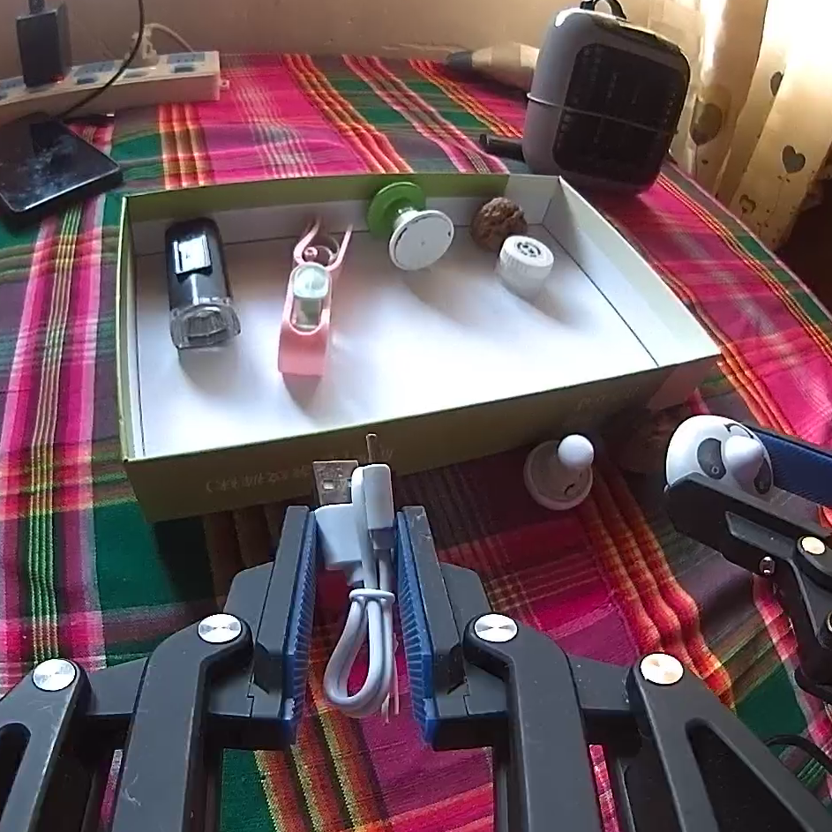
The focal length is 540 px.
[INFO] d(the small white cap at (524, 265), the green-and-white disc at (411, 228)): 5.8 cm
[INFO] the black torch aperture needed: 2.5 cm
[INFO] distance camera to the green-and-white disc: 23.9 cm
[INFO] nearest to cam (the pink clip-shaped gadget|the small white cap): the pink clip-shaped gadget
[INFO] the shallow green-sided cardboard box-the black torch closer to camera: the shallow green-sided cardboard box
